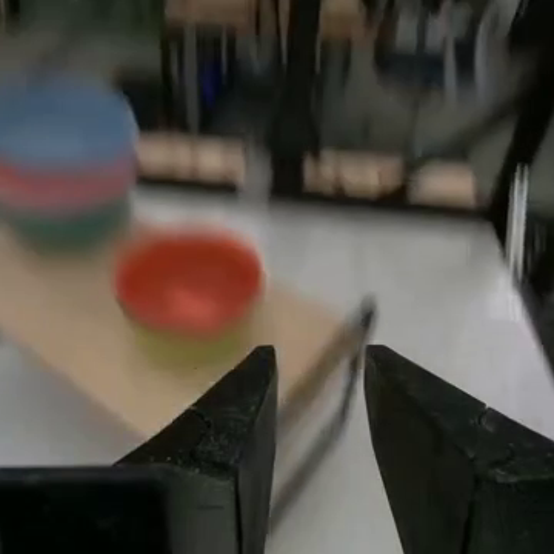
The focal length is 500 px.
1. How far is the red bowl at (x=186, y=279) from me, looking through this camera?
A: 0.43 m B: 0.16 m C: 0.26 m D: 0.71 m
A
2. How far left or right of the fingertips is the red bowl at (x=186, y=279)?
A: left: 0.09 m B: right: 0.09 m
A
